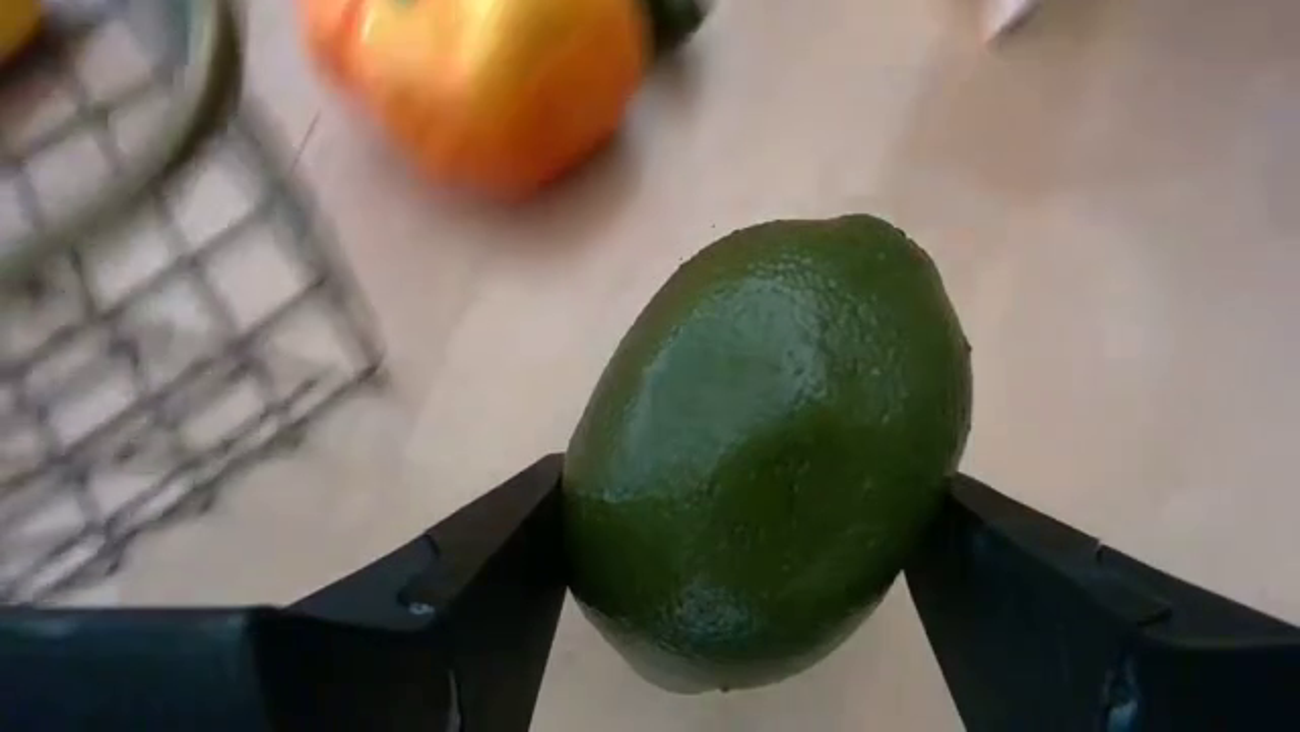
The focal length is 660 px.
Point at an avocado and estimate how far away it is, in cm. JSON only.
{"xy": [768, 440], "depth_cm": 7.6}
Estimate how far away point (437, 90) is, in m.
0.142
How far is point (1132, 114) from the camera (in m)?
0.211
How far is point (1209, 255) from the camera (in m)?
0.199
